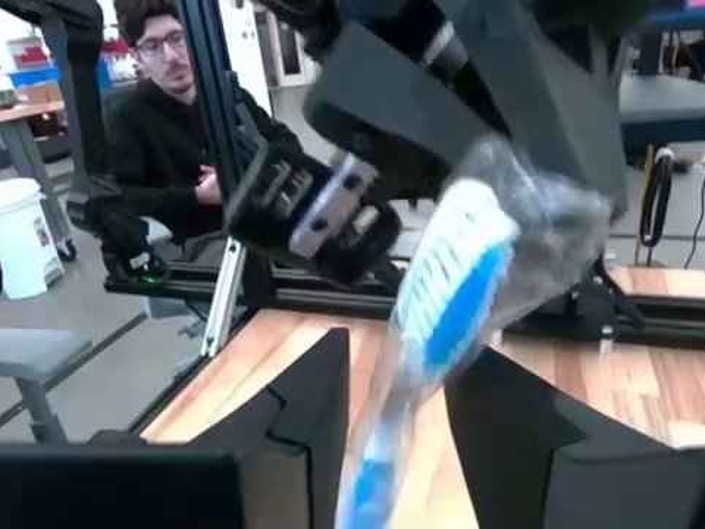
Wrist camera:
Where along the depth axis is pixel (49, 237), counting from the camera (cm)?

288.5

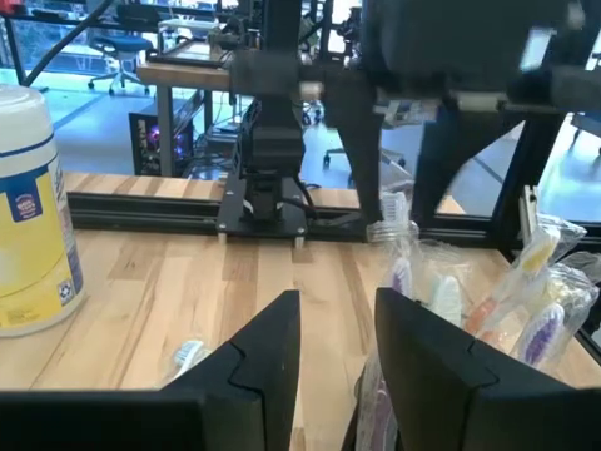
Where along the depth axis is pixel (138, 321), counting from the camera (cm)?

41.7

